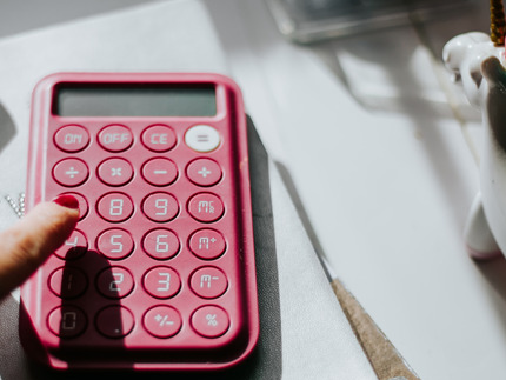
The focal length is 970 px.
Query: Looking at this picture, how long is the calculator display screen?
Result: Roughly 83 mm at its longest.
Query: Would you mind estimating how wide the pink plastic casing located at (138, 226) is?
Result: About 105 mm, judging by the image.
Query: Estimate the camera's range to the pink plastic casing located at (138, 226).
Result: About 461 mm.
